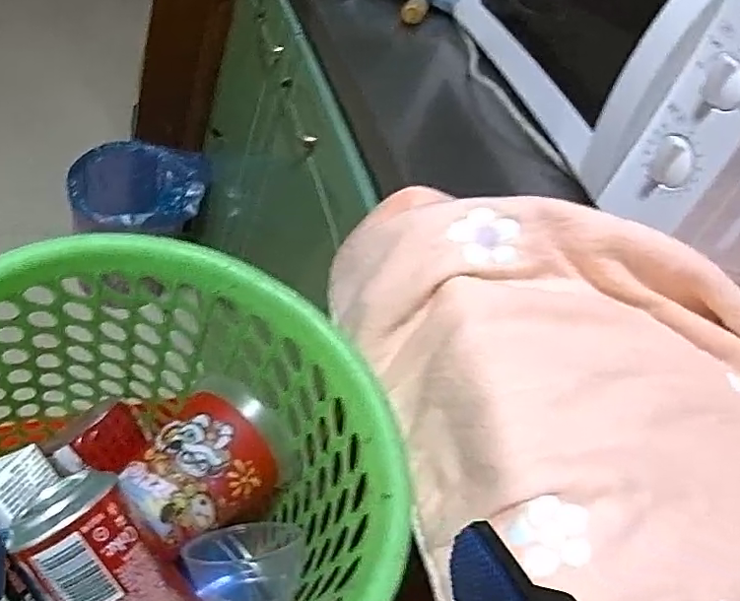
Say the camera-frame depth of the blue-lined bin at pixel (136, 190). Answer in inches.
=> approximately 45.0 inches
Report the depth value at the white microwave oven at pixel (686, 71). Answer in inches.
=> approximately 14.8 inches
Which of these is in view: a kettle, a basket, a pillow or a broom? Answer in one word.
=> Basket
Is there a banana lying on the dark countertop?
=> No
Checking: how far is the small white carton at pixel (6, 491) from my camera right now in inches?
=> approximately 9.9 inches
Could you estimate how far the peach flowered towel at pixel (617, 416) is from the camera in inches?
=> approximately 13.1 inches
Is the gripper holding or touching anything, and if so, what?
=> Apparently just resting against the fabric
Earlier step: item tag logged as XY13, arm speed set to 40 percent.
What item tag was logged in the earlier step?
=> XY13
